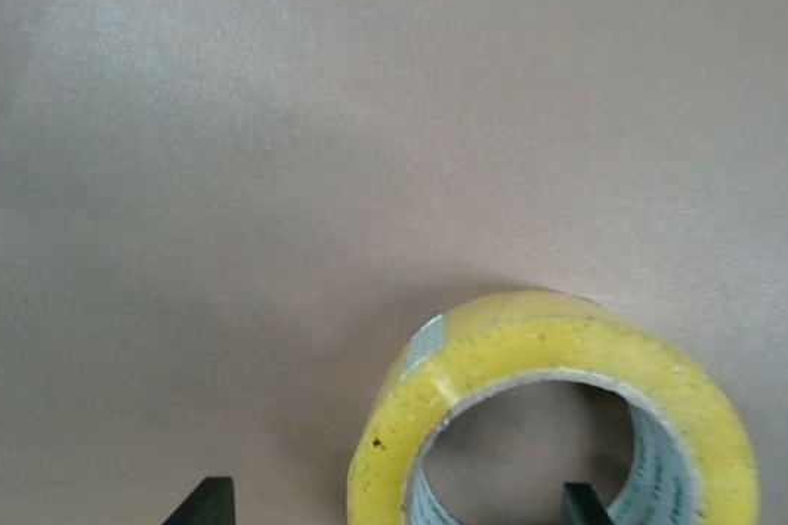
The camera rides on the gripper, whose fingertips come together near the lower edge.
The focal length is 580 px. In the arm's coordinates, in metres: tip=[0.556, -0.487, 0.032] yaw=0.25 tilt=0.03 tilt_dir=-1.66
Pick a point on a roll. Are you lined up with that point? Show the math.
Roll: pixel (401, 425)
Where the gripper would land: (398, 514)
Error right in the picture ≈ 0.003 m
Error up in the picture ≈ 0.033 m
Picture right, in the arm's axes = (cos(yaw), sin(yaw)) = (cos(0.25), sin(0.25)) = (0.969, 0.247)
Picture up, in the arm's axes = (-sin(yaw), cos(yaw)) = (-0.247, 0.969)
Move = error right · picture right + error up · picture up = 0.003 · (0.969, 0.247) + 0.033 · (-0.247, 0.969) = (-0.005, 0.033) m
New position = tip + move = (0.556, -0.487) + (-0.005, 0.033) = (0.551, -0.454) m
Length of the move = √((-0.005)² + 0.033²) = 0.033 m
Lined up (within 0.02 m)? 0.033 ≥ 0.02, so no
